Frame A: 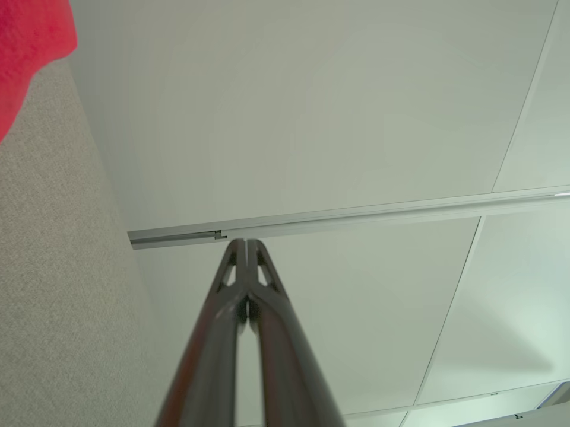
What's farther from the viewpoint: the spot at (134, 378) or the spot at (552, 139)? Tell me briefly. Looks like the spot at (552, 139).
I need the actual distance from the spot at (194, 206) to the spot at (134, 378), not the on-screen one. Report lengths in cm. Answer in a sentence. It comes to 39.0 centimetres.
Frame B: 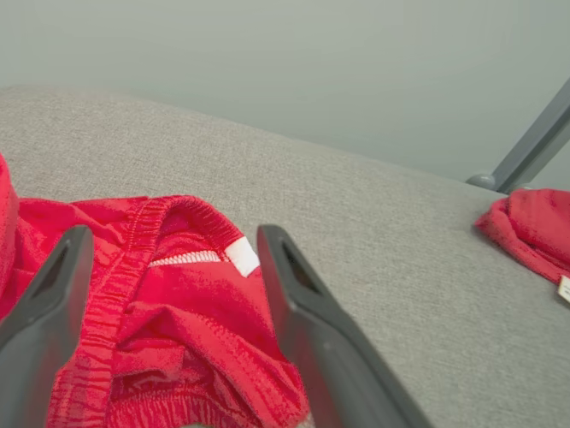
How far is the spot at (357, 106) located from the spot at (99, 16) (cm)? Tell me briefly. Around 36.9 centimetres, point to point.
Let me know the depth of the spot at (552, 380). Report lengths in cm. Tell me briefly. Somewhere near 25.8 centimetres.
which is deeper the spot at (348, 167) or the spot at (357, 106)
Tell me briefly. The spot at (357, 106), I'd say.
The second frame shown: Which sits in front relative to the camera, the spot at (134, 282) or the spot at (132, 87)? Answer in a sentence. That would be the spot at (134, 282).
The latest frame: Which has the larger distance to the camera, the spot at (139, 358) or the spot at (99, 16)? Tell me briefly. The spot at (99, 16), by depth.
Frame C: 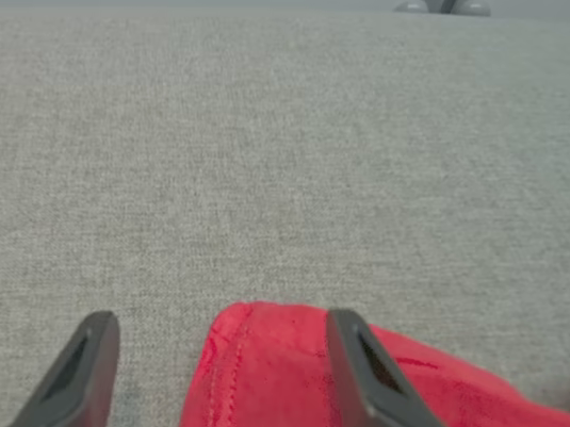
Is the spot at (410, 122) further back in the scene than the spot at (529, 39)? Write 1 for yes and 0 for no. 0
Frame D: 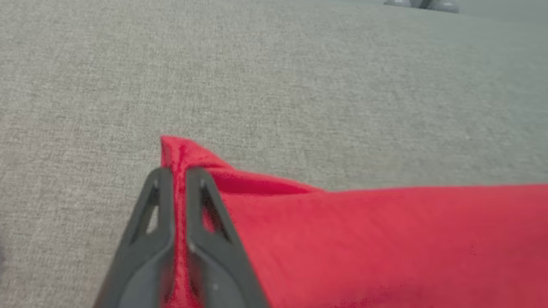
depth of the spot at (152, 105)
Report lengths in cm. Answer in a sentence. The spot at (152, 105) sits about 17.5 centimetres away.
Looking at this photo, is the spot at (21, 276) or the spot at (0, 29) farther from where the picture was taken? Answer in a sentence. The spot at (0, 29), it's more distant.
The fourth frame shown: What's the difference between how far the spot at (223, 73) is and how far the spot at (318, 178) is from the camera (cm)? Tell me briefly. Roughly 3.4 centimetres farther from the camera.
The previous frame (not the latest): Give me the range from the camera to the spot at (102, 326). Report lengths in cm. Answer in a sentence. The camera is 9.4 centimetres from the spot at (102, 326).
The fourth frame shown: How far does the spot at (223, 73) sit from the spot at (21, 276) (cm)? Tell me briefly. Close to 12.7 centimetres.
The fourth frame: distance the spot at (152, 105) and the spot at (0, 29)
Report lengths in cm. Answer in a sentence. They're about 10.8 centimetres apart.
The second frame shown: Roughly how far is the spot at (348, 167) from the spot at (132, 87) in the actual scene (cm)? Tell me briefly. Looks like 36.6 centimetres.
